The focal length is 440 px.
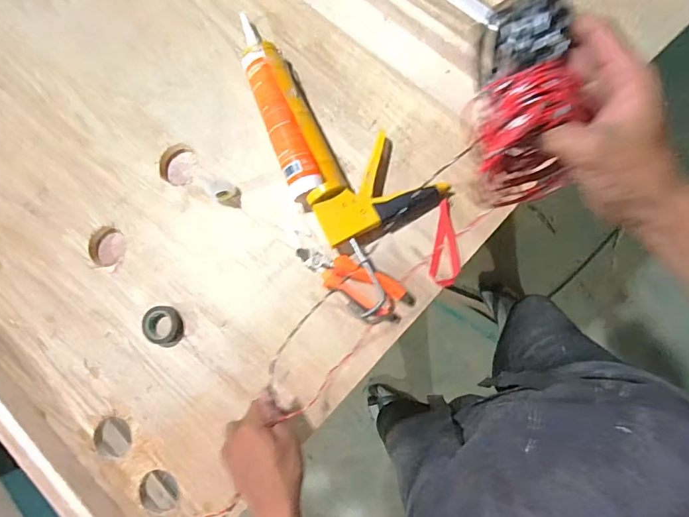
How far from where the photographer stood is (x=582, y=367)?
49.0cm

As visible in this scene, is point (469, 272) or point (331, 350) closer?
point (331, 350)

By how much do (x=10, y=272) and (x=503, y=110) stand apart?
0.74 m

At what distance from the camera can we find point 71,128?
682mm

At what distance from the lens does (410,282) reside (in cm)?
58.5

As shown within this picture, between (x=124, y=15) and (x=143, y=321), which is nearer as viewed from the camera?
(x=143, y=321)

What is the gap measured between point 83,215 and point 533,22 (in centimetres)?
65.4

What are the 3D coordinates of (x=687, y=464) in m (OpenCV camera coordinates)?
(0.193, 0.116, 0.256)

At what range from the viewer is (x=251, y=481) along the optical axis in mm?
472

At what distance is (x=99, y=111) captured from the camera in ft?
2.23

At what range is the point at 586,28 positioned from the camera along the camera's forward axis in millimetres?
299

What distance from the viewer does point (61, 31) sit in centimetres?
70.4

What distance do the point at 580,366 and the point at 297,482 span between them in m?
0.33

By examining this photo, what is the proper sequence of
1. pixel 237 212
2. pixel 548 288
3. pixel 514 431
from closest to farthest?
pixel 514 431 → pixel 237 212 → pixel 548 288

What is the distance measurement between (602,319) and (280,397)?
1.23 meters

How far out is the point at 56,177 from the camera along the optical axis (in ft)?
2.25

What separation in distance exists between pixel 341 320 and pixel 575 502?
0.34 meters

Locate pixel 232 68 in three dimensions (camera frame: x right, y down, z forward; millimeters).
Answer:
(-168, -283, 659)

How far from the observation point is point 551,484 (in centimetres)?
32.2

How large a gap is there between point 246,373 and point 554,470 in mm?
400

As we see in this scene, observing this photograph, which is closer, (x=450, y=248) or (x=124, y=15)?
(x=450, y=248)

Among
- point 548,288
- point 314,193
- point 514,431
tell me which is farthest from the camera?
point 548,288

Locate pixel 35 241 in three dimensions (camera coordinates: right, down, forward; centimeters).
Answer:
(-47.4, -2.6, 66.9)
